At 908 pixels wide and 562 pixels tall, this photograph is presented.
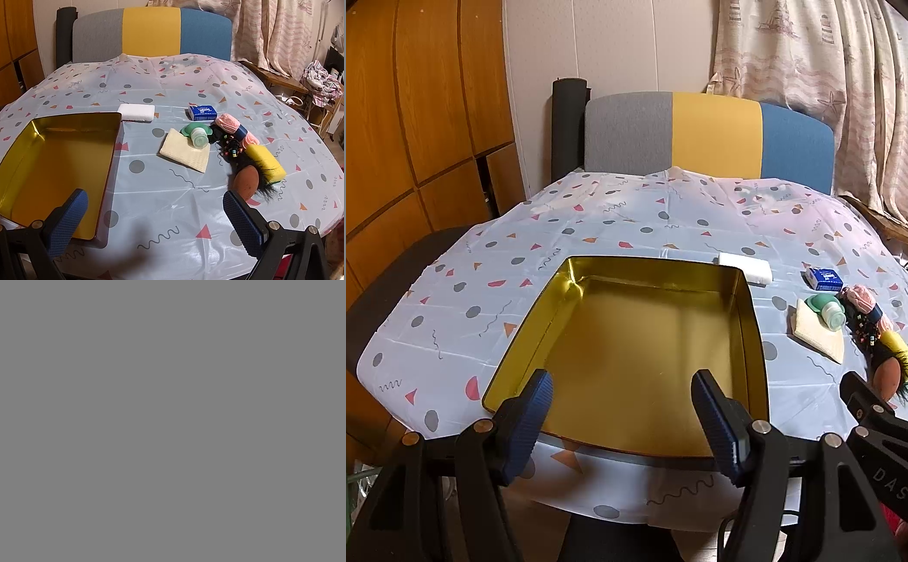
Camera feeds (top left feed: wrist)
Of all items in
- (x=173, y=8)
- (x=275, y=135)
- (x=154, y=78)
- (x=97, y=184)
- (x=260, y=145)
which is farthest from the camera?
(x=173, y=8)

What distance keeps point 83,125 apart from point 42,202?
0.216 m

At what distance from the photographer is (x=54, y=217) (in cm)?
6.4

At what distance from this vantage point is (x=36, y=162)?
0.924 feet

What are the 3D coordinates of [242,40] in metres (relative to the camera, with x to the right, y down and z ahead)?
(0.599, -0.809, 1.054)

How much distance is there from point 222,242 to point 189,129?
0.259 meters

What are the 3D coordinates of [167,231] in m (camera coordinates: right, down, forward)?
(-0.004, 0.142, 0.226)

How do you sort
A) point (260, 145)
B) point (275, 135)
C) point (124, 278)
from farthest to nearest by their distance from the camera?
point (275, 135) → point (260, 145) → point (124, 278)

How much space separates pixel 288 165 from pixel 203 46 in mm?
927

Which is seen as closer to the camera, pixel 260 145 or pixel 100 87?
pixel 260 145

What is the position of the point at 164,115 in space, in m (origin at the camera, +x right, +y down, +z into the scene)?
(-0.021, -0.068, 0.452)

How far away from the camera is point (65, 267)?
0.153 m

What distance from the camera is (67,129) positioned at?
0.366m

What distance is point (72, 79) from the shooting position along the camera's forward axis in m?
0.600

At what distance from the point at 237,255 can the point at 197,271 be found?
7.1 centimetres

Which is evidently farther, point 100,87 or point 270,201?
point 100,87

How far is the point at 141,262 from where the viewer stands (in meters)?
0.184

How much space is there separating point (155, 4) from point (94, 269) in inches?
56.42

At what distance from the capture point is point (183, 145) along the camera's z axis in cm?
35.7

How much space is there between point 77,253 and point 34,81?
152.8 centimetres

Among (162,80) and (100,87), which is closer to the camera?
(100,87)

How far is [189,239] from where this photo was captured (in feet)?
0.714

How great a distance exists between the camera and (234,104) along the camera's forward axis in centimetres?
55.7
